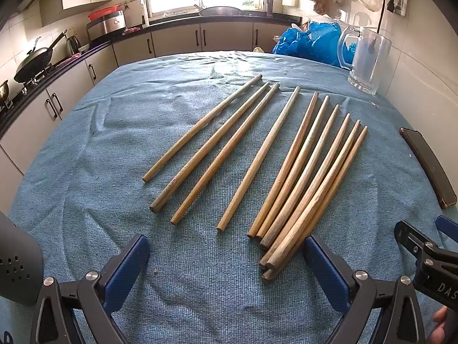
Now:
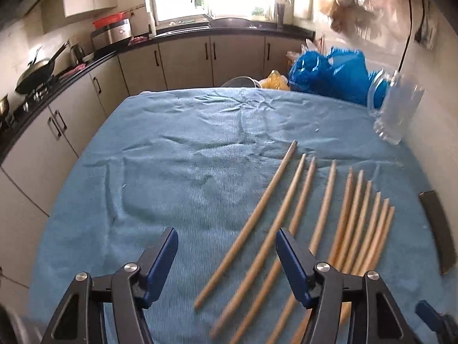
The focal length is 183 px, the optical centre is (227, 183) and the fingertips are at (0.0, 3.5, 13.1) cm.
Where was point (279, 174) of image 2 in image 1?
[241, 92]
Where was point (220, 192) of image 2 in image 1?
[186, 103]
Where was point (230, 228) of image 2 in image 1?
[191, 123]
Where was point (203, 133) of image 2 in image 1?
[180, 76]
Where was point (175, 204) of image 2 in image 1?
[146, 114]
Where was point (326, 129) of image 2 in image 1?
[295, 73]
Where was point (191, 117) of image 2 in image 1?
[172, 69]
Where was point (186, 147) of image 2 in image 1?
[164, 84]
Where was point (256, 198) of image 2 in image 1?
[216, 105]
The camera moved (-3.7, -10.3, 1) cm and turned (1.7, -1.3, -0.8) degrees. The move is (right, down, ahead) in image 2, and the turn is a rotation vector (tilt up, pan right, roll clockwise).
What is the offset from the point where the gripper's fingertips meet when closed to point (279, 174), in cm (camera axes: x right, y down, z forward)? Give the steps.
In image 1: (241, 92)
Lens distortion: too large to triangulate
Estimated depth: about 21.7 cm
Right of the camera: about 6.4 cm
Down from the camera: about -1.1 cm
From the fingertips = (right, down, depth) - fingertips = (6.4, -1.1, 21.7) - (0.0, 3.5, 13.1) = (6.4, -4.6, 8.6) cm
Would closing now pinch that exact spot? no
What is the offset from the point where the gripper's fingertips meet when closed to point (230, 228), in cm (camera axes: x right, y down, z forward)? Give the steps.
In image 1: (191, 123)
Lens distortion: small
With the camera's turn undone = (191, 123) rotated by (-1.7, 1.3, 0.8) degrees = (196, 129)
Shift in y = 129 - 228 = -99 px
Pixels from centre = 129 - 183 = -54 px
Depth = (focal length * move down - pixels from centre * move ahead) / shift = (183 * (-10.3) - (-54) * 1) / (-99) = (-1884.9 - (-54)) / (-99) = -1830.9 / (-99) = 18.5 cm
Right of the camera: about 0.4 cm
Down from the camera: about 4.7 cm
From the fingertips = (right, down, depth) - fingertips = (0.4, 4.7, 18.5) - (0.0, 3.5, 13.1) = (0.4, 1.2, 5.4) cm
Would closing now pinch that exact spot? no
